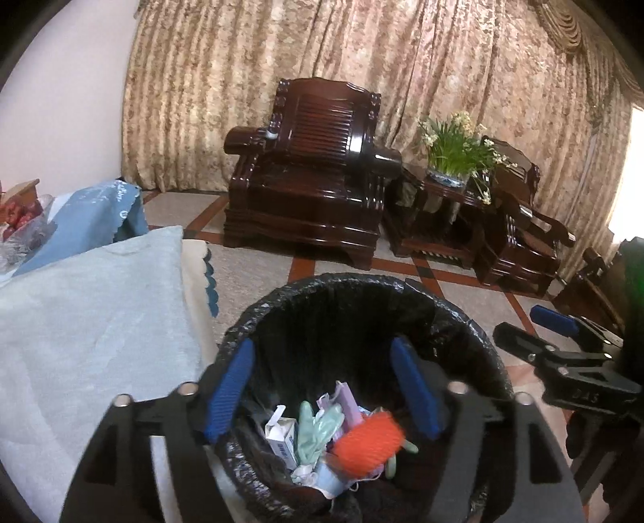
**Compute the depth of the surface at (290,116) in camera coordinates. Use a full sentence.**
Seen from the camera, the surface at (290,116) lies at a depth of 1.38 metres.

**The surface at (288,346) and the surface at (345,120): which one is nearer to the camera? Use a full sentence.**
Comparing how far the surface at (288,346) and the surface at (345,120) are from the camera, the nearer is the surface at (288,346).

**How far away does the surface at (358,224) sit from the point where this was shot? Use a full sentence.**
Along the camera's viewing axis, the surface at (358,224) is 1.17 metres out.

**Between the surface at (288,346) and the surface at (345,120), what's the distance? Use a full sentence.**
Taking depth into account, the surface at (288,346) and the surface at (345,120) are 1.57 metres apart.

